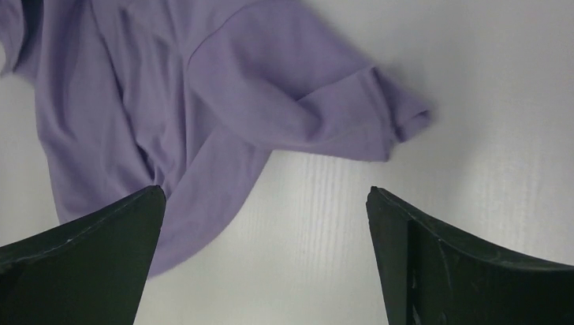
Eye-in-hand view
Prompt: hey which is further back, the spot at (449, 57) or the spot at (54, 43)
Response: The spot at (54, 43).

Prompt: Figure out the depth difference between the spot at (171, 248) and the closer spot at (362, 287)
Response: 3.4 inches.

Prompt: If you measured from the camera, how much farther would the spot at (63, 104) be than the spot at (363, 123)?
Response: 6.4 inches.

